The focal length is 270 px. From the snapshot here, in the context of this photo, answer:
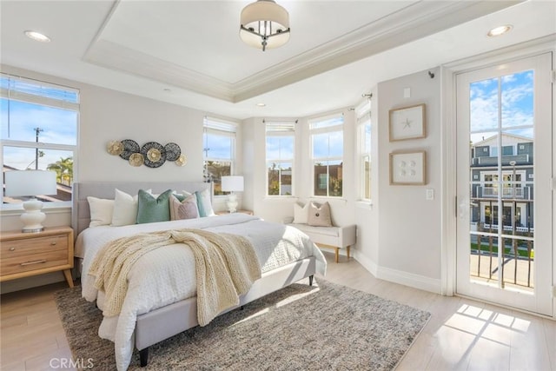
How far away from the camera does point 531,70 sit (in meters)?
2.50

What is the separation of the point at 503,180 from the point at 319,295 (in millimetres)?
2167

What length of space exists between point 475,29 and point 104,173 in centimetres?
433

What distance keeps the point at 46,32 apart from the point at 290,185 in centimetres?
389

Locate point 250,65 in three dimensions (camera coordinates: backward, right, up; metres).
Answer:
(-3.42, -0.34, 1.51)

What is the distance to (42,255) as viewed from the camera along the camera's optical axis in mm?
2852

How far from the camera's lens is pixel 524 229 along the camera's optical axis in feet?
8.39

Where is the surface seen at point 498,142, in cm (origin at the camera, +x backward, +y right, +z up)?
(-268, 218, 42)

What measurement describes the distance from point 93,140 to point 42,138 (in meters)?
0.51

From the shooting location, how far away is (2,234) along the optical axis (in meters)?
2.77

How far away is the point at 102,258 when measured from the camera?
220 centimetres

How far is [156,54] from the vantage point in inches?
123

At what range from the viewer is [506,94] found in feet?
8.67

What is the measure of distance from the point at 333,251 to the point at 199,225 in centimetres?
256

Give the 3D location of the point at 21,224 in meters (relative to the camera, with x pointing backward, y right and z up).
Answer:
(-3.04, -2.88, -0.44)

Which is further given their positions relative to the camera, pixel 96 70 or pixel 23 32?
pixel 96 70

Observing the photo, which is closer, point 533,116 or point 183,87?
point 533,116

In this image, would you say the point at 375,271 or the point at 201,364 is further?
the point at 375,271

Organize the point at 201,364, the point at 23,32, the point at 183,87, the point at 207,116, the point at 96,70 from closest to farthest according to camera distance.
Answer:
1. the point at 201,364
2. the point at 23,32
3. the point at 96,70
4. the point at 183,87
5. the point at 207,116

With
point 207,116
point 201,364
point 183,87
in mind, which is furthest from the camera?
point 207,116

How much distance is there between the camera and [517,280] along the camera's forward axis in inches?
102

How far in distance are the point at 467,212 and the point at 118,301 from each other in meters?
3.26

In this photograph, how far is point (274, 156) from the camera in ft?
17.3
